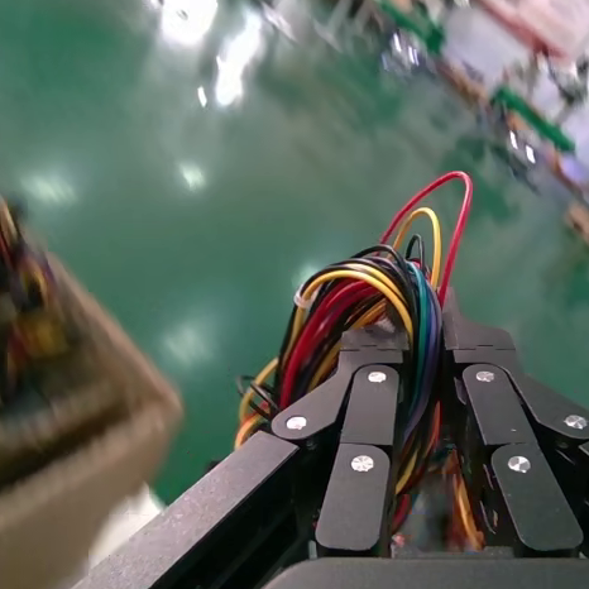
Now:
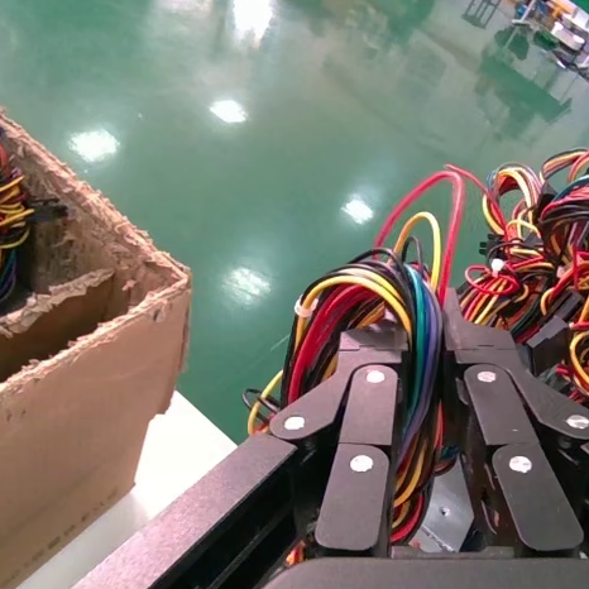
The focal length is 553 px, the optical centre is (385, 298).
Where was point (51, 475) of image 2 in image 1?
[46, 556]
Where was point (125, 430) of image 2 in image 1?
[106, 518]
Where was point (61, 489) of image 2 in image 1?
[47, 568]
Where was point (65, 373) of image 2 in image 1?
[87, 480]
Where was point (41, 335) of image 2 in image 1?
[58, 439]
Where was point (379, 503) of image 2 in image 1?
on the gripper
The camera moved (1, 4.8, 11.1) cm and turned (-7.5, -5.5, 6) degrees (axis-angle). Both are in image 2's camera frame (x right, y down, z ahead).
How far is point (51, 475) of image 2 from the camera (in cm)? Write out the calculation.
Same point in image 1: (46, 556)
Lens distortion: small
With the camera's turn undone = (46, 556) rotated by (7.5, 5.5, -6) degrees = (152, 490)
Disparity in x = 152 - 51 = 101 px
Pixels from centre = 152 - 385 = -233 px
Depth = (focal length × move right - pixels from centre × move ahead) / disparity = (553 × 1 - (-233) × 11.1) / 101 = (553 - (-2586.3)) / 101 = 3139.3 / 101 = 31.1 cm
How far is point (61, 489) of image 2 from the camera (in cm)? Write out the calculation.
Same point in image 1: (47, 568)
Lens distortion: small
With the camera's turn undone = (47, 568) rotated by (7.5, 5.5, -6) degrees = (155, 500)
Disparity in x = 155 - 61 = 94 px
Pixels from centre = 155 - 385 = -230 px
Depth = (focal length × move right - pixels from centre × move ahead) / disparity = (553 × 1 - (-230) × 11.1) / 94 = (553 - (-2553)) / 94 = 3106 / 94 = 33.0 cm
